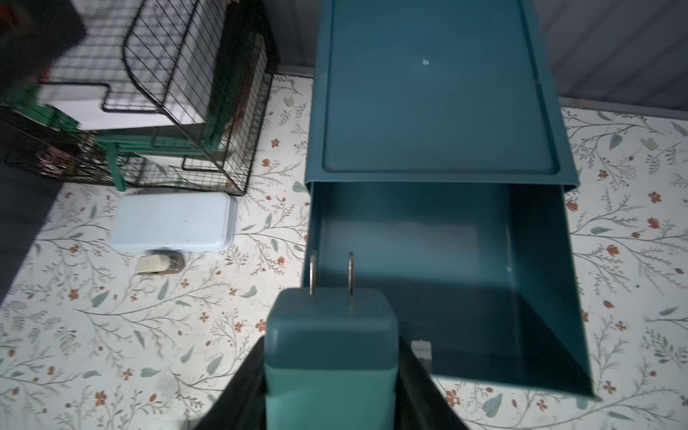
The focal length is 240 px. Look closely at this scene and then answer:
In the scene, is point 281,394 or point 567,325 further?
point 567,325

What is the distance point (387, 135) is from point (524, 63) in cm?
13.2

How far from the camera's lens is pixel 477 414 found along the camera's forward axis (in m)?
0.31

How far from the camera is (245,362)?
79mm

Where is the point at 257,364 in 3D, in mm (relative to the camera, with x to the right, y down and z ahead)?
(-25, 46, 78)

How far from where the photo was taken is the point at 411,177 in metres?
0.17

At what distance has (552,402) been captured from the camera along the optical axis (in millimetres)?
310

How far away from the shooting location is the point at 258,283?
383 mm

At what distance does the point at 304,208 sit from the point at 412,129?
0.840 ft

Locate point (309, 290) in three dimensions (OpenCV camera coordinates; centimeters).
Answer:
(-1.0, 2.8, 9.3)

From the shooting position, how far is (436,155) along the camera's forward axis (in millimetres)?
181

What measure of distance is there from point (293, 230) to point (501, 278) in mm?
288

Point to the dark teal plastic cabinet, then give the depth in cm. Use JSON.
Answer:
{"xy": [436, 94], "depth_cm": 19.7}

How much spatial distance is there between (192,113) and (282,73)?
0.945 feet

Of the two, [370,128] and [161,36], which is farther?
[161,36]

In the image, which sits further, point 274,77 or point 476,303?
point 274,77

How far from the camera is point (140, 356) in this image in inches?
14.48

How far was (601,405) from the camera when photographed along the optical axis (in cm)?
30.4
